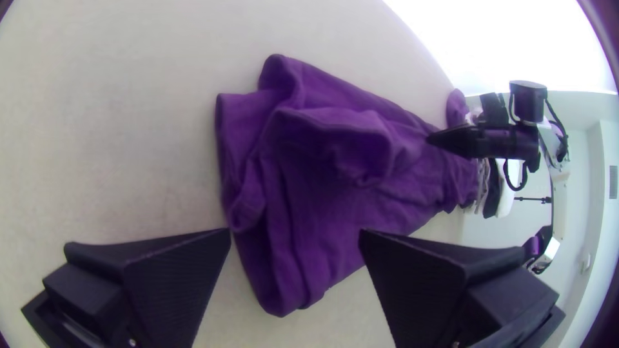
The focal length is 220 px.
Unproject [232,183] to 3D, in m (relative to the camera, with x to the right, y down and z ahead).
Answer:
(-0.036, 0.003, 0.127)

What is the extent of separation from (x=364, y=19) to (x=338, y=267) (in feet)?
1.006

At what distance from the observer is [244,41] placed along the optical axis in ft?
0.459

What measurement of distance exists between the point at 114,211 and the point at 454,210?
72.8cm

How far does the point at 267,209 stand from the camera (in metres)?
0.136

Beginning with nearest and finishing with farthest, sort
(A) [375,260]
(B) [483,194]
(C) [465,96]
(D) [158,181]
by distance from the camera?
(A) [375,260]
(D) [158,181]
(B) [483,194]
(C) [465,96]

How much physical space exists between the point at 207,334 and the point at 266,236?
0.298 feet

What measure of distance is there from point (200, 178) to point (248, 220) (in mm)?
39

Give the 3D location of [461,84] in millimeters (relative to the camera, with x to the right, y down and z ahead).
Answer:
(794, -443, 760)

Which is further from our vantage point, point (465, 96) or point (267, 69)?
point (465, 96)

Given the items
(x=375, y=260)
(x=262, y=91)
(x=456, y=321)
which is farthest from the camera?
(x=262, y=91)

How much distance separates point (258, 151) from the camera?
132 millimetres

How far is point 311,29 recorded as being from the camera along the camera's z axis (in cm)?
18.0

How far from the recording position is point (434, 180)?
31.1 cm

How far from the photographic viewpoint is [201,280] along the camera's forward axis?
0.077 meters

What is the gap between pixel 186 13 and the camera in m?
0.111

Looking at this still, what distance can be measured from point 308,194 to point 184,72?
0.117 meters

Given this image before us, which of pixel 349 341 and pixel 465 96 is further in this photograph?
pixel 465 96

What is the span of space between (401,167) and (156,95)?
24.3 cm

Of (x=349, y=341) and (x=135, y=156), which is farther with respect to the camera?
(x=349, y=341)

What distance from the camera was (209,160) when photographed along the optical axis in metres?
0.130

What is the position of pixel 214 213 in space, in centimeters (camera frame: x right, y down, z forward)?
(-5.0, 2.2, 13.2)

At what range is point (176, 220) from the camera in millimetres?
118
